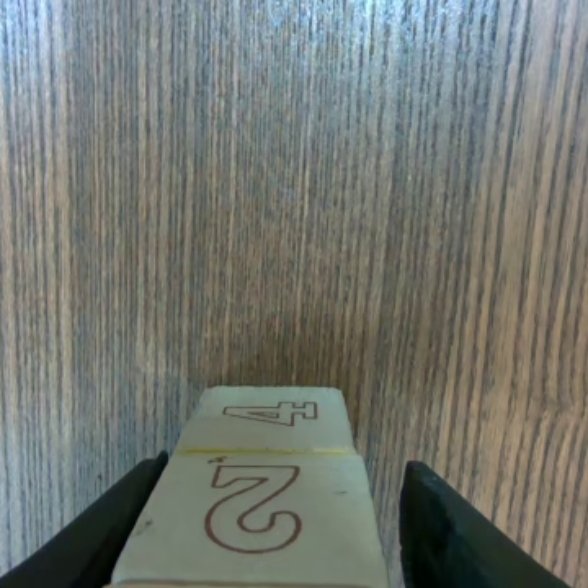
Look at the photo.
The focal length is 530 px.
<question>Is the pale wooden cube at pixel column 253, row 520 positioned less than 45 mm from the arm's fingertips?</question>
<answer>yep</answer>
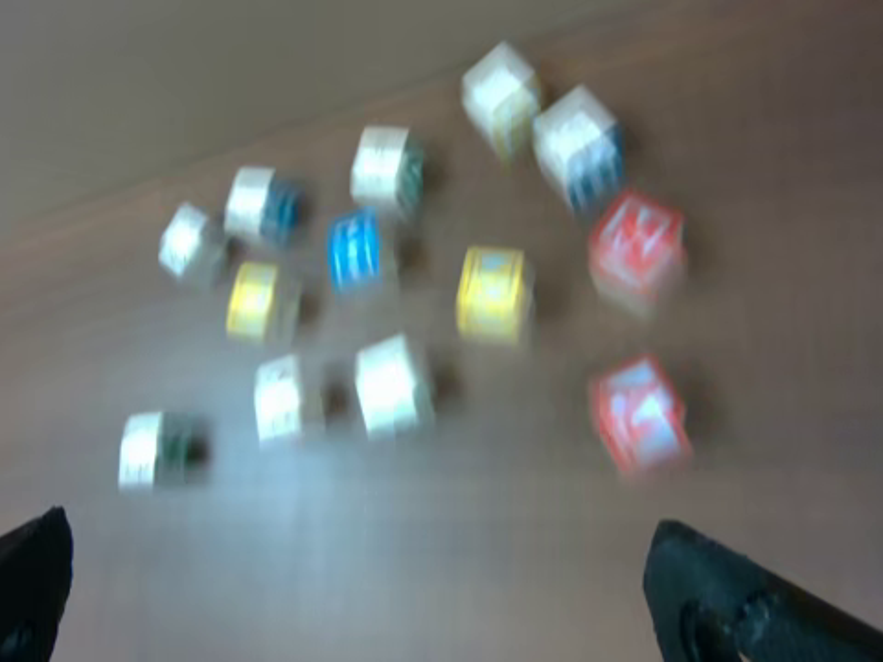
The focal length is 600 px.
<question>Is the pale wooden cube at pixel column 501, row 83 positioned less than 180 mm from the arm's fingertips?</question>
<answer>nope</answer>
